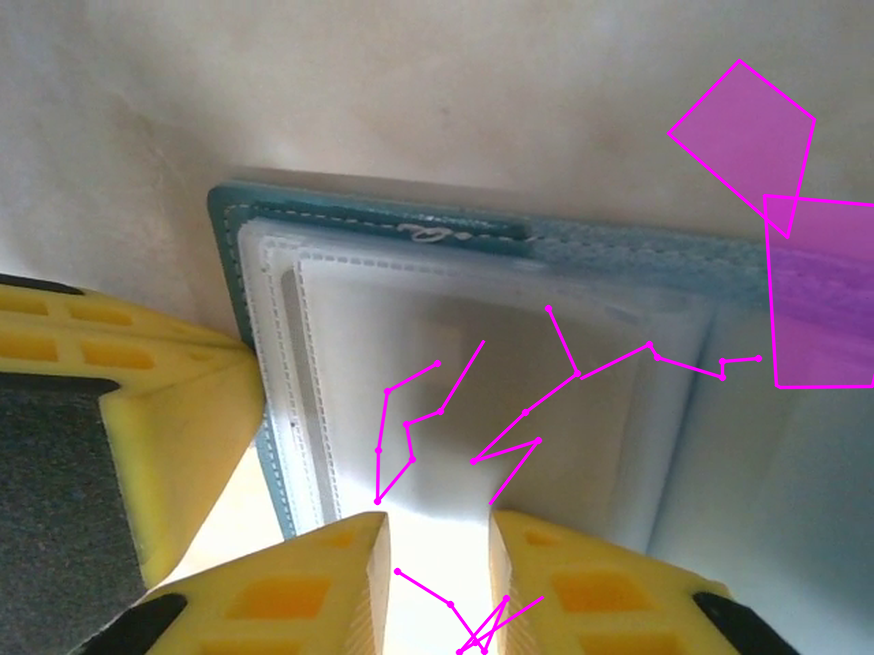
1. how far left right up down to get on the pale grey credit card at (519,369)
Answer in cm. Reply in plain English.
1.2 cm right and 3.2 cm up in the tool frame.
